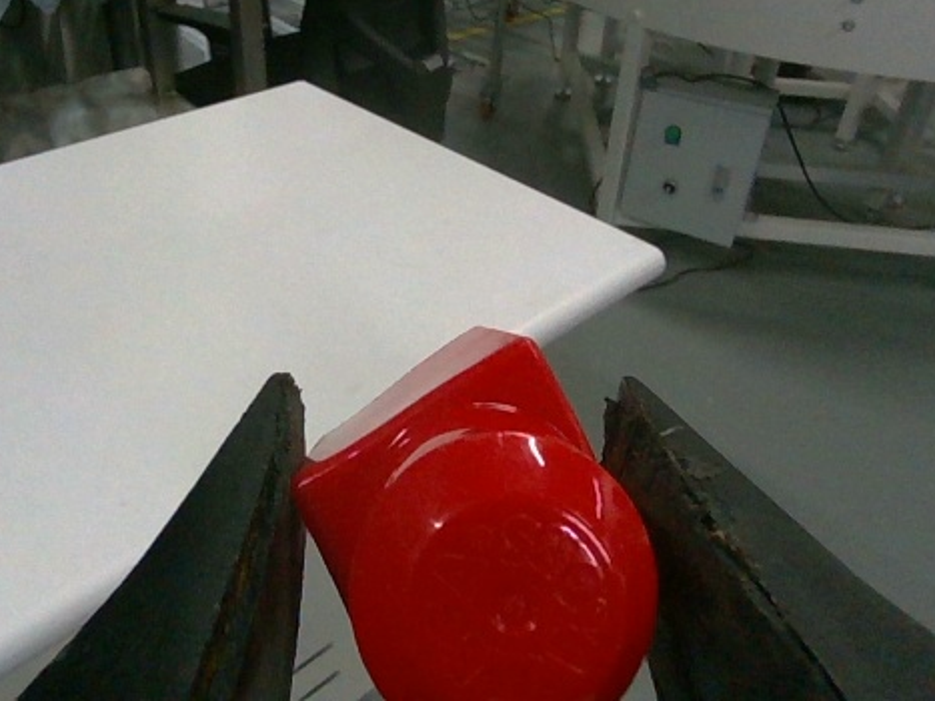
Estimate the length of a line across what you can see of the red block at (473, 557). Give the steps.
Actual size: about 2.7 cm
Endpoints: (353, 630), (610, 474)
Apparent size = sqrt((610 - 353)^2 + (630 - 474)^2) = 301 px
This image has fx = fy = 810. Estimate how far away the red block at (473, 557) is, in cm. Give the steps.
Depth = focal length * actual size / apparent size = 810 * 2.7 / 301 = 7.3 cm
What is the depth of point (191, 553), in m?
0.070
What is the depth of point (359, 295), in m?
0.578
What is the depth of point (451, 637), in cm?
6.8
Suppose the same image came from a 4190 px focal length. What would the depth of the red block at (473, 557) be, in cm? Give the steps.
Depth = focal length * actual size / apparent size = 4190 * 2.7 / 301 = 37.6 cm
